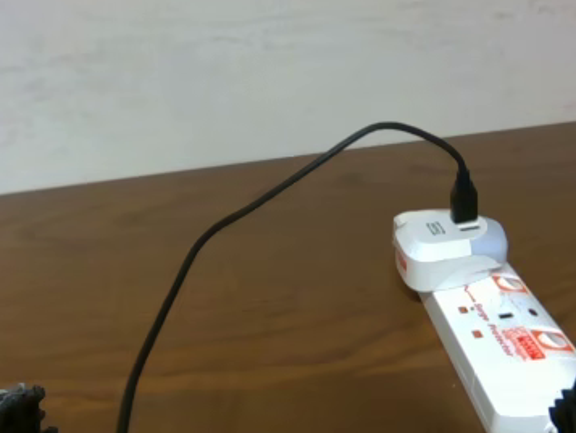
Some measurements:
the surface at (128, 302) ↔ the white adapter at (442, 248) distance: 24.0 centimetres
depth to the white adapter at (442, 248): 34.6 centimetres
depth difference (the surface at (208, 338) farther than the surface at (181, 412)): 5.4 centimetres
the surface at (215, 52) depth estimate: 56.2 centimetres
